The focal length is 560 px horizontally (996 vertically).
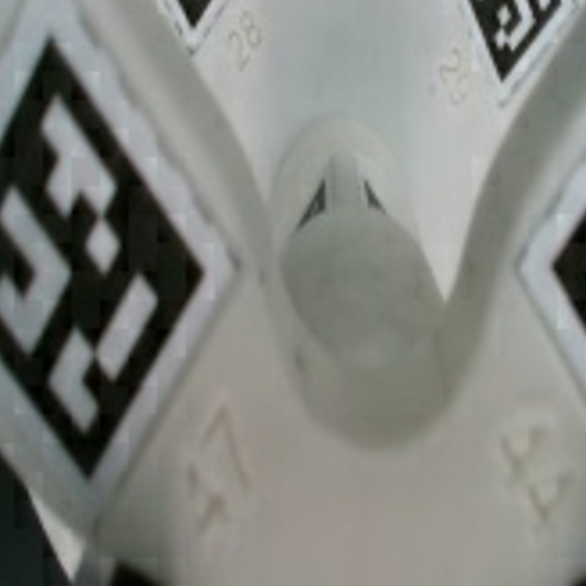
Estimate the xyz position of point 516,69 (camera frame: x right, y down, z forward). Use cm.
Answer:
(5.4, -3.0, 13.2)

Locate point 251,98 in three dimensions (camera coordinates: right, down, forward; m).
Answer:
(-0.010, -0.027, 0.138)

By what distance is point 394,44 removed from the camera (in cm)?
13.3

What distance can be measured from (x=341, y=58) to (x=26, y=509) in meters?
0.140

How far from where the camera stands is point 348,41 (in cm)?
13.3

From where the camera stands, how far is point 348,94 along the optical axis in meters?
0.136

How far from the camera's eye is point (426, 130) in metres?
0.137

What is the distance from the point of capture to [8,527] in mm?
201

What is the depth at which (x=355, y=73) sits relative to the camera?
0.135 m

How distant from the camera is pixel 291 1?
0.140 meters

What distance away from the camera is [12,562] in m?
0.204

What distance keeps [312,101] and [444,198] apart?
0.036 m

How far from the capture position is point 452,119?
0.136 metres

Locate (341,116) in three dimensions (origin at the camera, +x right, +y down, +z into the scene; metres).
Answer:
(0.012, -0.024, 0.137)
